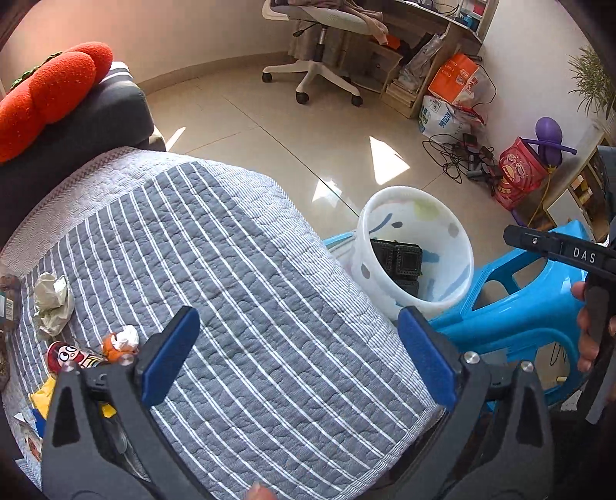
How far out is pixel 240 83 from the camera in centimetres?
107.5

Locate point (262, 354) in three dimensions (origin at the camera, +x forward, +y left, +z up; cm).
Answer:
(22.5, 3.6, -11.8)

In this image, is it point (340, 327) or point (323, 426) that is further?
point (340, 327)

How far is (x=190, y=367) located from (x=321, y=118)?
3.453 feet

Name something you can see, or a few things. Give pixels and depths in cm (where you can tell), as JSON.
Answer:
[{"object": "yellow wrapper", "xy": [42, 400]}, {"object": "crumpled tissue", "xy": [52, 304]}, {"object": "striped quilt", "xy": [250, 269], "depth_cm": 26.6}, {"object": "black plastic food tray", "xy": [400, 261], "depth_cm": 35.0}, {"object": "orange-and-white scrap", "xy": [121, 342], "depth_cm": 18.0}, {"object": "cartoon-printed can", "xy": [65, 355]}]

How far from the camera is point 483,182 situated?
972 millimetres

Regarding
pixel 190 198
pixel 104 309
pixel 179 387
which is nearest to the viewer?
pixel 179 387

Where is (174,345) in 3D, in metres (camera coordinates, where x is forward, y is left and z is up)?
(0.079, 0.049, -0.041)

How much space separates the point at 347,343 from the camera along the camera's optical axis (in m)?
0.24

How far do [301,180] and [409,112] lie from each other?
951mm

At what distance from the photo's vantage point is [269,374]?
0.701ft

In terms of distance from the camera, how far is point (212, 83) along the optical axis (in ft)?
3.48

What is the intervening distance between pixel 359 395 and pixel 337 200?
0.59m

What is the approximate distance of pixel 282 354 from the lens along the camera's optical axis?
226 millimetres

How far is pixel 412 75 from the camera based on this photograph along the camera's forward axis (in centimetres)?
98.5

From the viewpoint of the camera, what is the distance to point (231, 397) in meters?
0.19

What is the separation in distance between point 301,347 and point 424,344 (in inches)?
6.94

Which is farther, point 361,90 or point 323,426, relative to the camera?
point 361,90
